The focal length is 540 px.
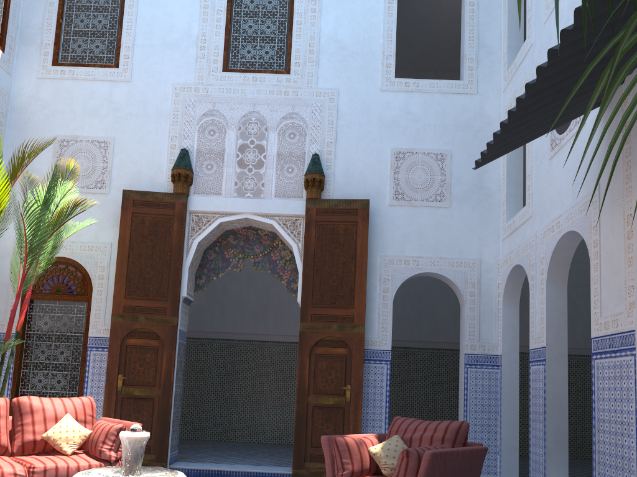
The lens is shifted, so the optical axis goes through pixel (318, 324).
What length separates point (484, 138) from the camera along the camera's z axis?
199 inches

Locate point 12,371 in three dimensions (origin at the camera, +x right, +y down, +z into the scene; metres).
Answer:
(-2.73, 0.42, 4.86)

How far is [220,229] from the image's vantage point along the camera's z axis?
5146 mm

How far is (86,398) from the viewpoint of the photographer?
3.85 metres

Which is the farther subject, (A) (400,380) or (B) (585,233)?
(A) (400,380)

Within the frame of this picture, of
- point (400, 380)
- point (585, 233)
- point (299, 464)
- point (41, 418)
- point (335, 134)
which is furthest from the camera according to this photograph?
point (400, 380)

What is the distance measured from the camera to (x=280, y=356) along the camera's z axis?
714 centimetres

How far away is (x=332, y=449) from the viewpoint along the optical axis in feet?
10.8

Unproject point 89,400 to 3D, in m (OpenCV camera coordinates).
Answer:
(-1.62, 0.54, 3.86)

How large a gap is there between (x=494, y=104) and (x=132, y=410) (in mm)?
4310

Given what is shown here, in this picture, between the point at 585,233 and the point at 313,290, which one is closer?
the point at 585,233

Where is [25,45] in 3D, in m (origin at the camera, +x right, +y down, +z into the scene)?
(-2.81, -2.68, 5.23)

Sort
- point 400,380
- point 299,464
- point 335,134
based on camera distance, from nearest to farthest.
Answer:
point 299,464 → point 335,134 → point 400,380

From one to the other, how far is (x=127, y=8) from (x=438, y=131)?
3211 mm

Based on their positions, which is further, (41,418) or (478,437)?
(478,437)

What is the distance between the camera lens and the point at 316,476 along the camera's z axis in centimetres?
463

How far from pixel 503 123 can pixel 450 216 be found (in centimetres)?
237

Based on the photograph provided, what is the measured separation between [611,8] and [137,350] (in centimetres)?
421

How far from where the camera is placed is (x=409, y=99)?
5.11 m

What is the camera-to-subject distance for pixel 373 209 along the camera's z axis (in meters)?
4.99

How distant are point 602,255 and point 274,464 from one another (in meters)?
3.40

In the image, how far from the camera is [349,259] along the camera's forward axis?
15.8 ft

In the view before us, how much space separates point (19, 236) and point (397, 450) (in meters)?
3.13
